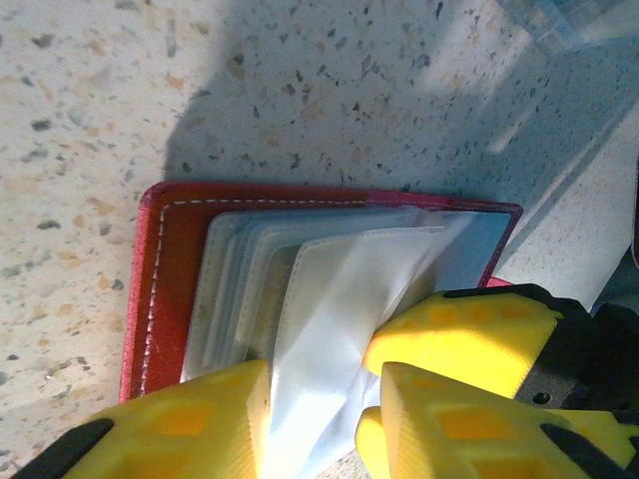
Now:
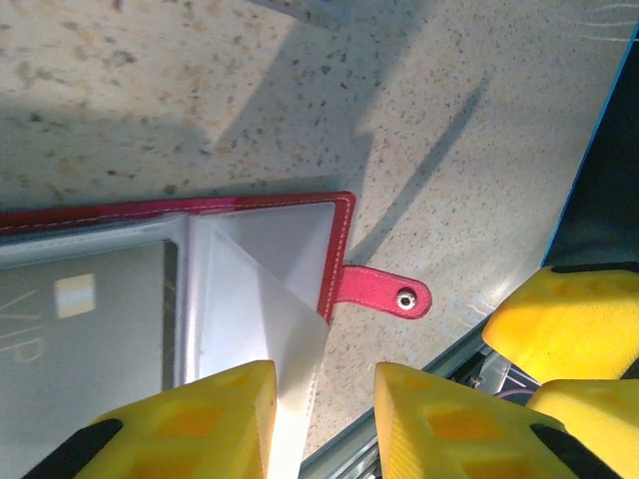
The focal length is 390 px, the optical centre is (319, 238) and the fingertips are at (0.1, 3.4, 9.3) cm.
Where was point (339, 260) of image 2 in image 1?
[491, 270]
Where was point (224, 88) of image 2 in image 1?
[469, 99]
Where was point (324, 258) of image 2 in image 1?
[485, 266]
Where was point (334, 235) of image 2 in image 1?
[499, 244]
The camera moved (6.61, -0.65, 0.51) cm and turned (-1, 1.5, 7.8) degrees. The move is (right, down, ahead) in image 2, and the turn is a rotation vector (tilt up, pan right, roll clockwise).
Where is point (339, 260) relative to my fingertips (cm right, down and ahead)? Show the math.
In image 1: (491, 270)
Lens distortion: small
With the camera's turn undone = (491, 270) rotated by (1, -1.5, -7.8) degrees = (481, 240)
Disparity in x = 481 - 339 = 142 px
Pixels from centre = 481 - 319 = 162 px
Depth = (focal length * move right - pixels from centre * move ahead) / disparity = (390 * 6.61 - 162 * 0.51) / 142 = (2577.9 - 82.62) / 142 = 2495.28 / 142 = 17.6 cm
Right of the camera = (x - centre x) * depth / focal length = (339 - 319) * 17.6 / 390 = 0.9 cm
Down from the camera = (y - centre y) * depth / focal length = (260 - 238) * 17.6 / 390 = 1.0 cm
Offset = (right, down, depth) - fingertips = (0.9, 1.0, 17.6) - (0.1, 3.4, 9.3) = (0.8, -2.4, 8.3) cm
Would the fingertips close on that exact spot? no
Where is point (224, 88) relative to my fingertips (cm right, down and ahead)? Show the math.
In image 1: (469, 99)
Lens distortion: small
With the camera's turn undone = (469, 99) rotated by (1, -1.5, -7.8) degrees = (438, 74)
Disparity in x = 438 - 224 = 214 px
Pixels from centre = 438 - 319 = 119 px
Depth = (focal length * move right - pixels from centre * move ahead) / disparity = (390 * 6.61 - 119 * 0.51) / 214 = (2577.9 - 60.69) / 214 = 2517.21 / 214 = 11.8 cm
Right of the camera = (x - centre x) * depth / focal length = (224 - 319) * 11.8 / 390 = -2.9 cm
Down from the camera = (y - centre y) * depth / focal length = (88 - 238) * 11.8 / 390 = -4.5 cm
Offset = (right, down, depth) - fingertips = (-2.9, -4.5, 11.8) - (0.1, 3.4, 9.3) = (-3.0, -7.9, 2.5) cm
Would the fingertips close on that exact spot? no
